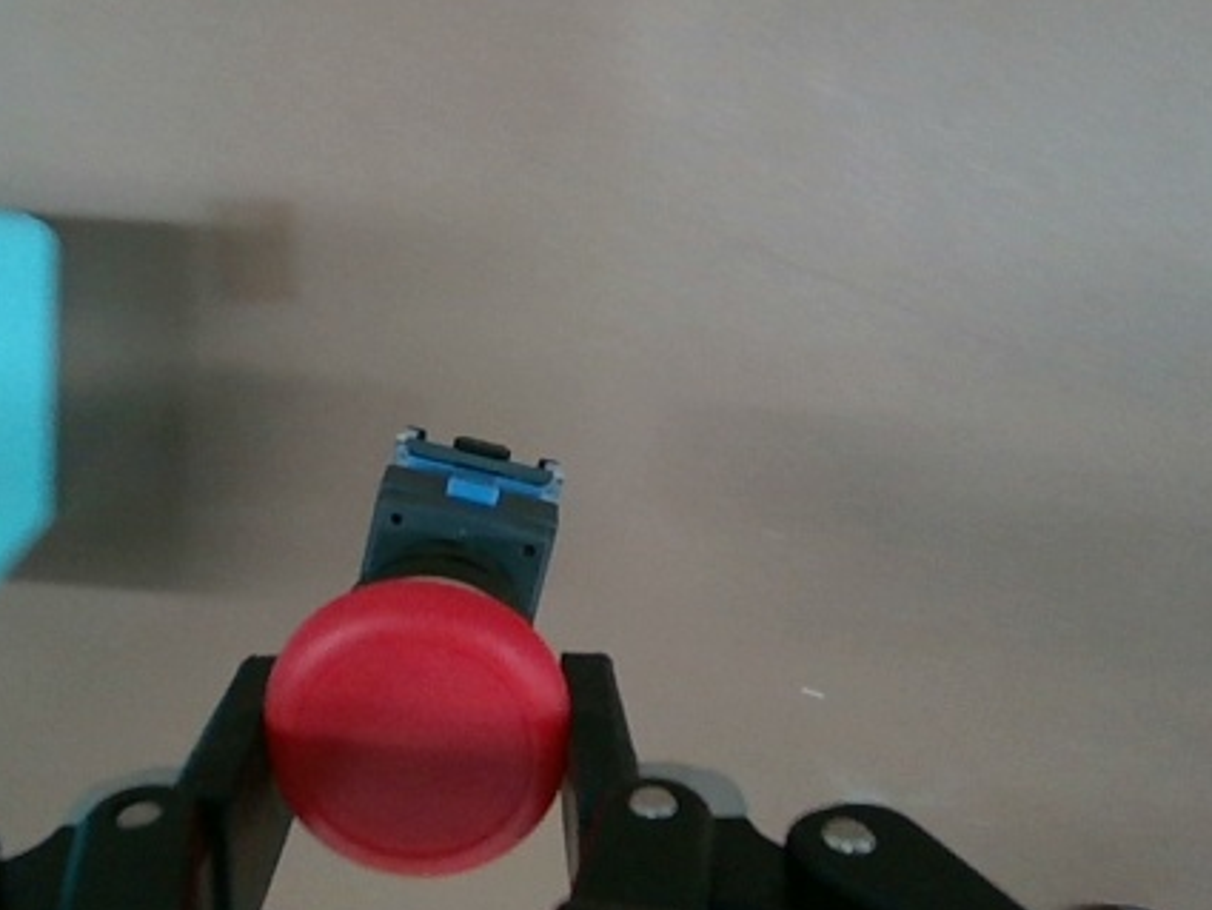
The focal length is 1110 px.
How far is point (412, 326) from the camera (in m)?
0.320
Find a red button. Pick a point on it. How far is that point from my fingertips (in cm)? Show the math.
Where the fingertips would meet: at (427, 718), depth: about 16.4 cm
Red button: at (414, 700), depth: about 13.8 cm
Forward = object depth - fingertip depth = 13.8 - 16.4 = -2.6 cm
Right of the fingertips: about 0.0 cm
Down from the fingertips: about -1.2 cm
Total distance = sqrt(forward^2 + right^2 + down^2) = sqrt((-2.6)^2 + 0.0^2 + (-1.2)^2) = 2.9 cm
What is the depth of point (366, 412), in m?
0.323
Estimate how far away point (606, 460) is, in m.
0.323
